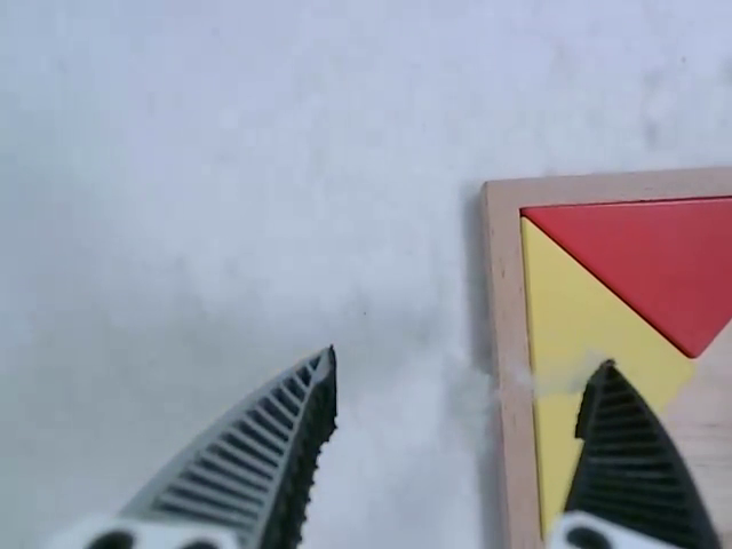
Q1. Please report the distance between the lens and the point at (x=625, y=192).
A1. Depth: 16.1 centimeters.

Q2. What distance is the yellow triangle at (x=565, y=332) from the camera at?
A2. Around 15.9 centimeters.

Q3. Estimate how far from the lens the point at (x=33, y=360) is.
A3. 17.0 centimeters.

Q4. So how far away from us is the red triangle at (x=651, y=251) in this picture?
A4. I'd estimate 15.7 centimeters.

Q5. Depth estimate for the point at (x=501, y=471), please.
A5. I'd estimate 15.5 centimeters.

